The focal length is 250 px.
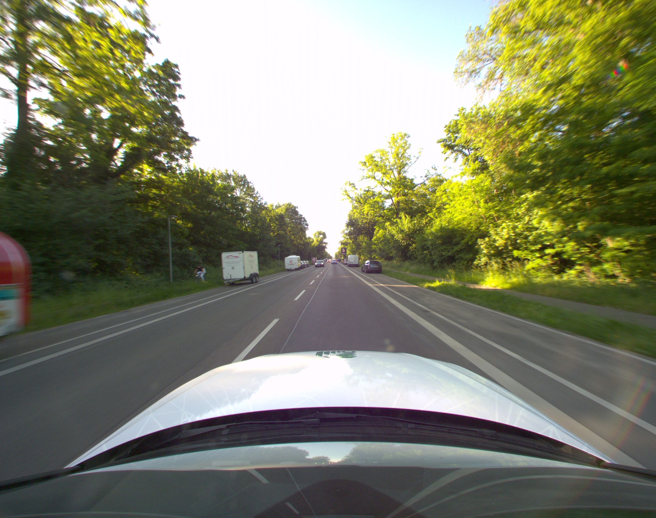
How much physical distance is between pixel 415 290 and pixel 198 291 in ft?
39.8

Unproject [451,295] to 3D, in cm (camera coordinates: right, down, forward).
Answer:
(485, 155, 1004)

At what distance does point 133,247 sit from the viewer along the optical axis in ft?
60.0

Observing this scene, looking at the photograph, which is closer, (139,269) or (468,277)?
(468,277)

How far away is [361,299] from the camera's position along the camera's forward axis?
9.07 m

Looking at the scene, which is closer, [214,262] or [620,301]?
[620,301]

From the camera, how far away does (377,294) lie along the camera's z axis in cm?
1052

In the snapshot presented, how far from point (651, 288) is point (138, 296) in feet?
61.0

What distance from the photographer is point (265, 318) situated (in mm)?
6474

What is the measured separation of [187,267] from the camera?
21757 mm

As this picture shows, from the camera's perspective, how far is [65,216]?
11913mm

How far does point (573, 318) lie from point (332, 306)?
5.84m

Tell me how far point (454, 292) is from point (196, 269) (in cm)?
2151

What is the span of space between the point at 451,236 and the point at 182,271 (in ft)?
77.7

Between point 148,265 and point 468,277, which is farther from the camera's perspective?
point 148,265

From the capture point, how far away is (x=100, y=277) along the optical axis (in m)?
13.7

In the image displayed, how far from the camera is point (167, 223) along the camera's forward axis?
1889 cm

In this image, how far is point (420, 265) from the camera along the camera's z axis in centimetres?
2777

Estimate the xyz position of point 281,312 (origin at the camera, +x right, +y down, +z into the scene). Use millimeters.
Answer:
(-1484, 1562, 7101)

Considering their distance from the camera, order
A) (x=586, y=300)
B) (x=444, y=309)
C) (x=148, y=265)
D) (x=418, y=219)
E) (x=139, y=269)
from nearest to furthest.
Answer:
(x=444, y=309) < (x=586, y=300) < (x=139, y=269) < (x=148, y=265) < (x=418, y=219)

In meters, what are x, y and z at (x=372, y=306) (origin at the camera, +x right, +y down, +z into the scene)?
(1.24, 1.53, 7.71)

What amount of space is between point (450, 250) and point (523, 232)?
17.9 ft

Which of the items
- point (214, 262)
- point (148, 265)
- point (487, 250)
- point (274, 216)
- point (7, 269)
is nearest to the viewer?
point (7, 269)
